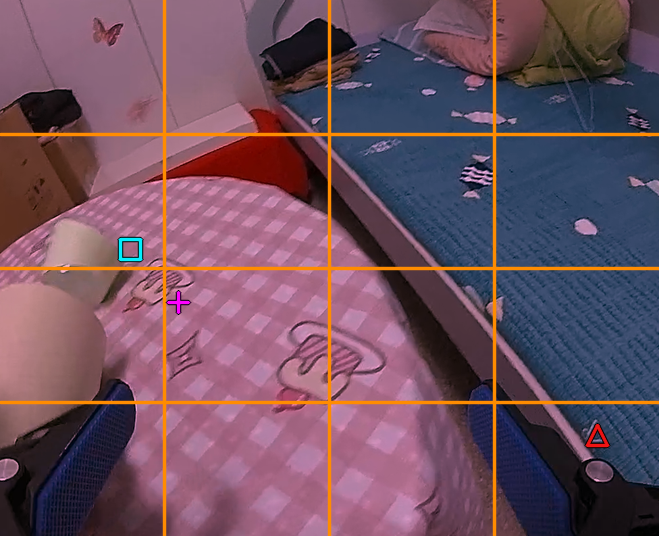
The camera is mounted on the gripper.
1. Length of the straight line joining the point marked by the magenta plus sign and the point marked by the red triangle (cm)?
45.0 cm or so.
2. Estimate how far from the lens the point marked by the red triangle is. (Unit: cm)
The camera is 37.1 cm from the point marked by the red triangle.
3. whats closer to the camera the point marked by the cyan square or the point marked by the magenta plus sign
I'd say the point marked by the magenta plus sign.
